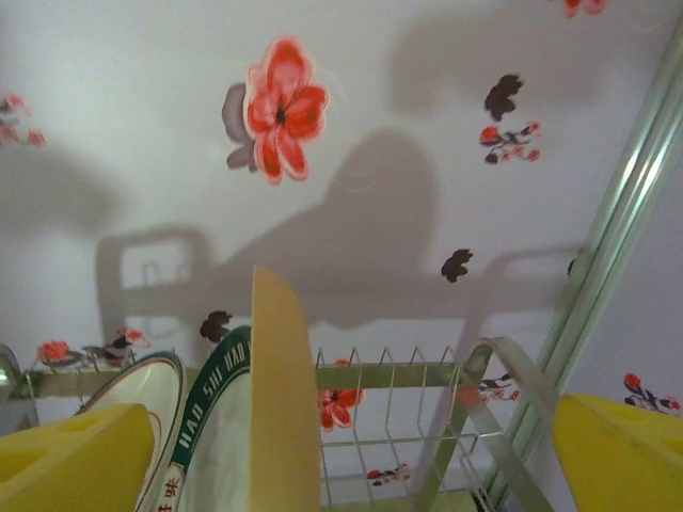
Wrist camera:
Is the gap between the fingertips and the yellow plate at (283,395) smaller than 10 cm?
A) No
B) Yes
B
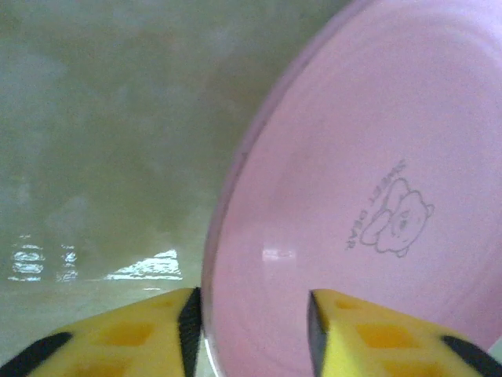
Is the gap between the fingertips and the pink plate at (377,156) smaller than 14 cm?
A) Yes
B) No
A
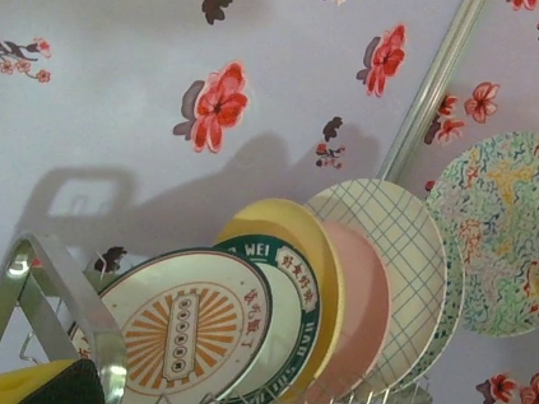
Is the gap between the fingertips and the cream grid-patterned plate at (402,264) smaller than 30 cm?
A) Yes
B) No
B
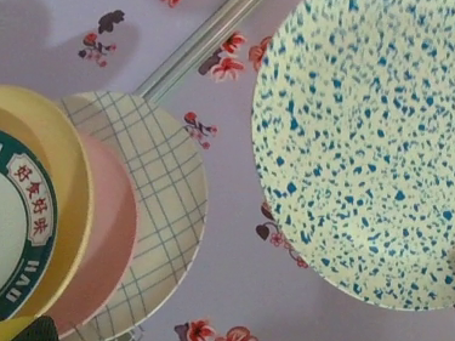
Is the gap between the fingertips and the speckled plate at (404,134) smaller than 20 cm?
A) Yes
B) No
B
